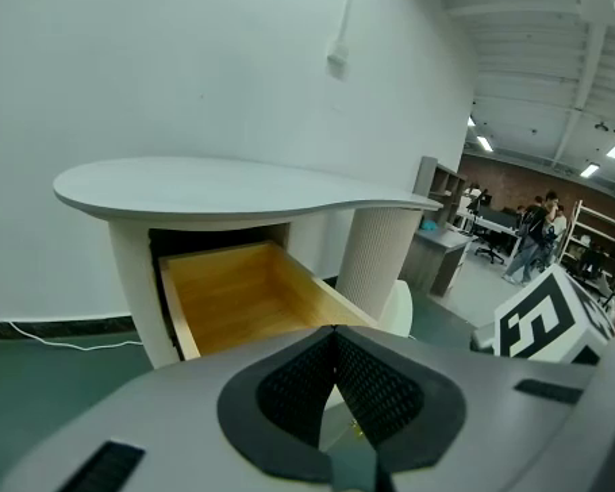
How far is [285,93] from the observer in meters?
0.692

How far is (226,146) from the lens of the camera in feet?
2.241

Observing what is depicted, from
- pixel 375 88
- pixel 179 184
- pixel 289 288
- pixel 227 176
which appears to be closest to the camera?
pixel 179 184

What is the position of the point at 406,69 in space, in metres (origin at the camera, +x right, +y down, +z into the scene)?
(0.590, -1.087, 0.900)

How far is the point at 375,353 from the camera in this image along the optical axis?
0.074 meters

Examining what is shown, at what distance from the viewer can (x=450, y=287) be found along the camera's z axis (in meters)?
1.954

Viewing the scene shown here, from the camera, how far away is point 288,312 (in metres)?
0.399

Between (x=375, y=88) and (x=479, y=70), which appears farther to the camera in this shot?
(x=479, y=70)

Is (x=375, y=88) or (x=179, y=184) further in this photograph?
(x=375, y=88)

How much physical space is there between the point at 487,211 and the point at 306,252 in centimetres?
371.7

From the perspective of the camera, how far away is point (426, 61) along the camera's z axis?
939mm

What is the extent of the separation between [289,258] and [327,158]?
2.328ft

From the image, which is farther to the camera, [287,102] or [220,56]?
[287,102]

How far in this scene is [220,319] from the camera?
1.151 ft

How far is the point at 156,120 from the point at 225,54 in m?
0.329

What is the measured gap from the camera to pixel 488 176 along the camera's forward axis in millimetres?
4052

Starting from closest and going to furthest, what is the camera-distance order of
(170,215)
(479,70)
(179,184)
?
(170,215)
(179,184)
(479,70)

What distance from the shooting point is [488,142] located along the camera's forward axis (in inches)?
125.86

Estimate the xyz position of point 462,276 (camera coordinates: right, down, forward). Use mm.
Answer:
(2075, 451, 2296)

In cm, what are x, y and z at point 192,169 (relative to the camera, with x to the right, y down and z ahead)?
(-24.1, -15.3, 38.0)

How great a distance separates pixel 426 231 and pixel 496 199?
4.893 metres

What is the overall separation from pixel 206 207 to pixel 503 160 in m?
6.595

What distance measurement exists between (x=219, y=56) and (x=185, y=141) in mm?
323
